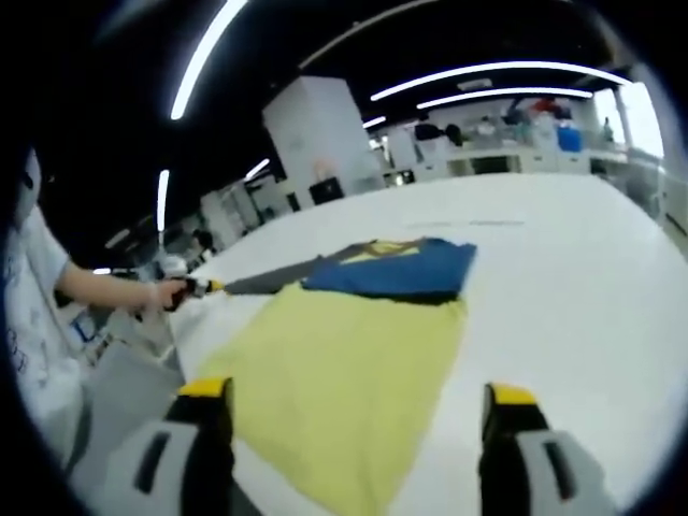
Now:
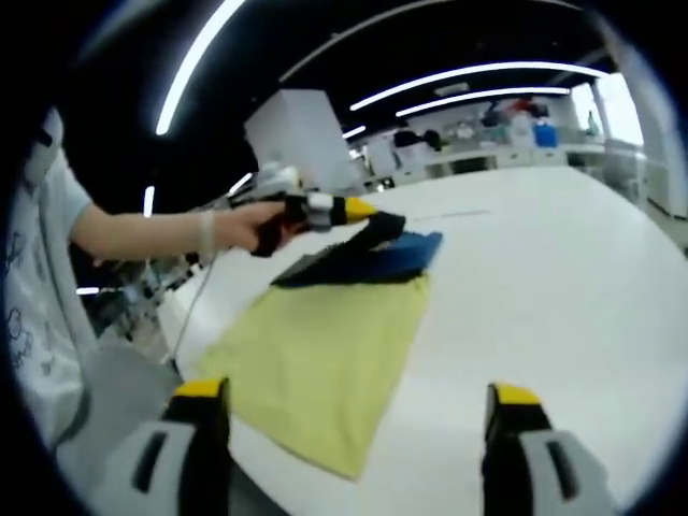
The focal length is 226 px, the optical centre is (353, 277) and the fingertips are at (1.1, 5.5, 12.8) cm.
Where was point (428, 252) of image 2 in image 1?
[463, 265]
